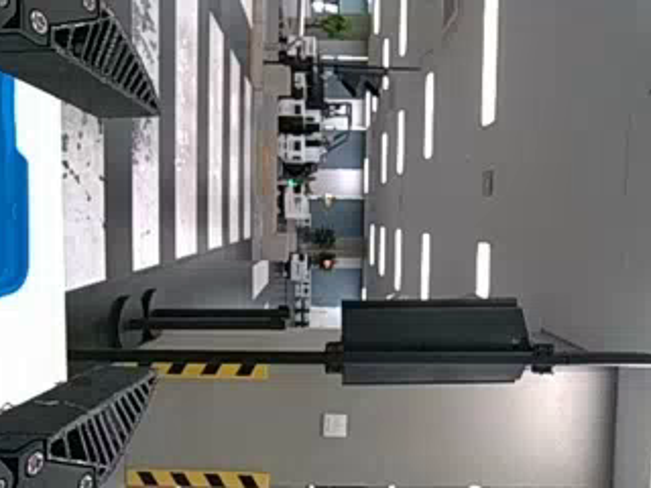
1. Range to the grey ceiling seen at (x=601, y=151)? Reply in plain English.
In camera coordinates, the grey ceiling seen at (x=601, y=151) has a depth of 2.61 m.
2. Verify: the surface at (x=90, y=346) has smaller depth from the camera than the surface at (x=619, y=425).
Yes.
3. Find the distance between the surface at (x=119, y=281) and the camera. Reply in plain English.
The surface at (x=119, y=281) appears at a camera distance of 2.37 m.
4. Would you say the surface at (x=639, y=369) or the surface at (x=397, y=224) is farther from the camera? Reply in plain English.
Between the surface at (x=639, y=369) and the surface at (x=397, y=224), the one lying at greater depth is the surface at (x=397, y=224).
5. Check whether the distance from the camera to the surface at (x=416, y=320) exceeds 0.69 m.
Yes.
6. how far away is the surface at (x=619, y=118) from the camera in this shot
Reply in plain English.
The camera sees the surface at (x=619, y=118) at a depth of 2.45 m.
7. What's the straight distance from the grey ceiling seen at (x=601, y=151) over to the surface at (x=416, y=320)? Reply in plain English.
In the real scene, the grey ceiling seen at (x=601, y=151) and the surface at (x=416, y=320) are separated by 1.78 m, point to point.
